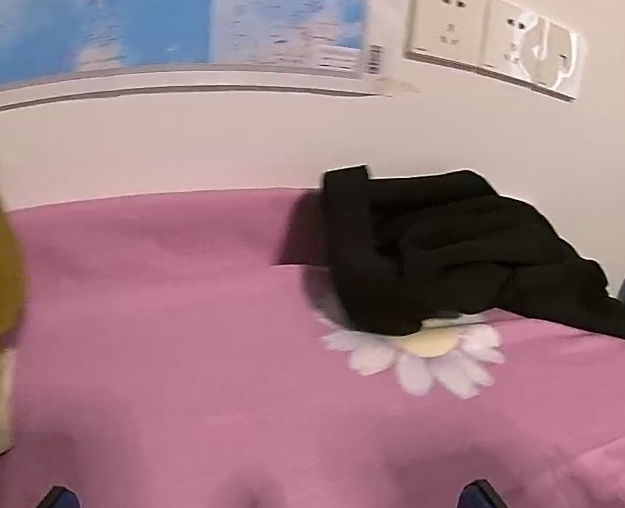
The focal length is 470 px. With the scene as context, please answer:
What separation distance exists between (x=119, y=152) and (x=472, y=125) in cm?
34.4

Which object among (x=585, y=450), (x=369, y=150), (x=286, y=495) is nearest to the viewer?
(x=286, y=495)

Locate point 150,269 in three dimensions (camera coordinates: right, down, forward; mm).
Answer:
(-135, 10, 374)

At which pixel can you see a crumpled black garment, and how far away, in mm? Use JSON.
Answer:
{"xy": [447, 250], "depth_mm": 364}

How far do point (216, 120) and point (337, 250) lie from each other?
15.4 cm

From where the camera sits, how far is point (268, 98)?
1.249ft

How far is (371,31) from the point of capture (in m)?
0.381

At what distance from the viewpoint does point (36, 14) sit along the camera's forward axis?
0.907ft

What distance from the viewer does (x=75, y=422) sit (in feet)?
0.675

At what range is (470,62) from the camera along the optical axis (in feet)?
1.391

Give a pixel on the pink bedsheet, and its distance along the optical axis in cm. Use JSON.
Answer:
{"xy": [235, 382], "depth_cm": 25.0}

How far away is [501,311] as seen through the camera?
0.360 meters

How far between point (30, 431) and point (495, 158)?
1.649 feet

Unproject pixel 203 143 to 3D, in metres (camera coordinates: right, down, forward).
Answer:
(-0.088, -0.096, 0.379)

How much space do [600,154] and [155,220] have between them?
0.567m

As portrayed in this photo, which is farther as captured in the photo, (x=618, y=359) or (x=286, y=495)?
(x=618, y=359)

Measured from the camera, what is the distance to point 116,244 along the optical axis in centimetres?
36.4

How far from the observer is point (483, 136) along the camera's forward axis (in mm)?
473

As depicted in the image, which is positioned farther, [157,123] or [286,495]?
[157,123]
